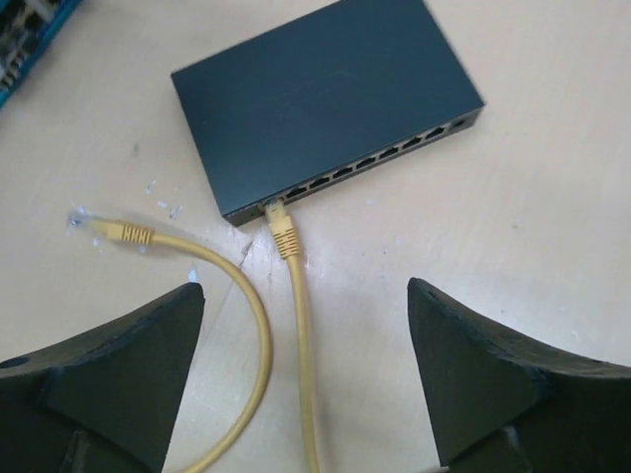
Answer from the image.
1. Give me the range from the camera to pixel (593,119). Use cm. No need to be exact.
Approx. 23 cm
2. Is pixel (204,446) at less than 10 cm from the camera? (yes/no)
No
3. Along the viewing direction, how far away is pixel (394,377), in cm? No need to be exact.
Approx. 21 cm
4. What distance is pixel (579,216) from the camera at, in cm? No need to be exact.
Approx. 22 cm
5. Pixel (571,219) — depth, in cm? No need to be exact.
Approx. 22 cm
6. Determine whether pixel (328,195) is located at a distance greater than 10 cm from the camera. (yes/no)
Yes
